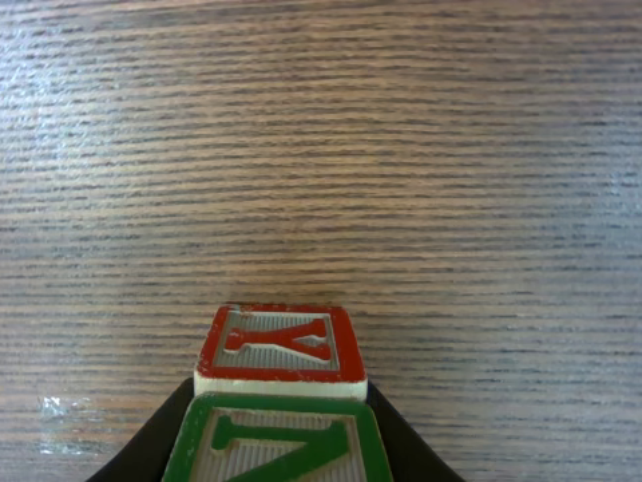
What's the depth of pixel column 598, row 91 in this frame? Round it. 0.09 metres
Camera distance of pixel column 244, row 91? Round it. 0.09 metres
How far away does pixel column 432, row 139 sit from the point where this was shot? Round it. 0.09 metres
i need the depth for pixel column 345, row 292
Round it. 0.10 metres
Work out how far pixel column 90, row 55 is from the camera's viewpoint. Round it. 0.09 metres
What is the direct line distance between pixel column 432, row 139 and pixel column 336, row 395? Round it. 0.06 metres
